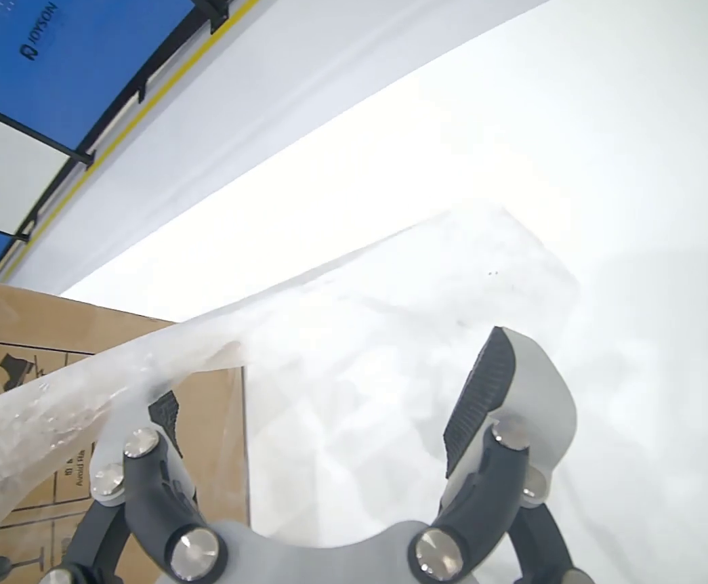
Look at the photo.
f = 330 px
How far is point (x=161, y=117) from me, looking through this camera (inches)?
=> about 57.4 in
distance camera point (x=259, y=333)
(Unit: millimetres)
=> about 240 mm
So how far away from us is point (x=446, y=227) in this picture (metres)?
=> about 0.187 m
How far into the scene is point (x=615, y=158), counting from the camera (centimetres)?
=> about 15.2 cm
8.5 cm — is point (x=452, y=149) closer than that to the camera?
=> nope
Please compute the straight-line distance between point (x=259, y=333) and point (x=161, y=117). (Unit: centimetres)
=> about 168.3 cm
